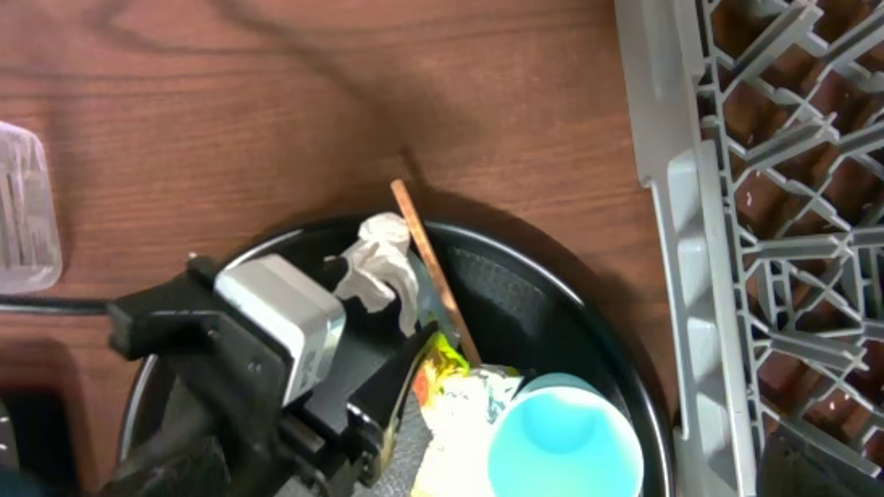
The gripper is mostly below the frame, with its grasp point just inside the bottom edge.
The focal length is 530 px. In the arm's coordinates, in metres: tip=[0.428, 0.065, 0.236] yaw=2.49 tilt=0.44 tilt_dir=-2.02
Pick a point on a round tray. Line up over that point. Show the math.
Round tray: at (541, 331)
Going straight down, the gripper lands at: (529, 344)
Offset right in the image: about 0.008 m
Offset up in the image: about 0.008 m
Image right, in the arm's axes = (cos(yaw), sin(yaw)) = (cos(2.49), sin(2.49)) = (-0.795, 0.606)
Image up, in the arm's axes = (-sin(yaw), cos(yaw)) = (-0.606, -0.795)
Move = offset right * image right + offset up * image up = 0.008 * (-0.795, 0.606) + 0.008 * (-0.606, -0.795) = (-0.011, -0.002) m
New position = tip + move = (0.428, 0.065) + (-0.011, -0.002) = (0.417, 0.063) m
Distance to move = sqrt((-0.011)^2 + (-0.002)^2) = 0.011 m
Lined up already (within 0.02 m)? 0.011 < 0.02, so yes
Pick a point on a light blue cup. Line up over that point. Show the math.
Light blue cup: at (567, 459)
Going straight down, the gripper lands at: (529, 344)
Offset right in the image: about 0.024 m
Offset up in the image: about -0.067 m
Image right, in the arm's axes = (cos(yaw), sin(yaw)) = (cos(2.49), sin(2.49)) = (-0.795, 0.606)
Image up, in the arm's axes = (-sin(yaw), cos(yaw)) = (-0.606, -0.795)
Move = offset right * image right + offset up * image up = 0.024 * (-0.795, 0.606) + (-0.067) * (-0.606, -0.795) = (0.022, 0.068) m
New position = tip + move = (0.428, 0.065) + (0.022, 0.068) = (0.450, 0.133) m
Distance to move = sqrt(0.022^2 + 0.068^2) = 0.071 m
Lined up already (within 0.02 m)? 0.071 >= 0.02, so no
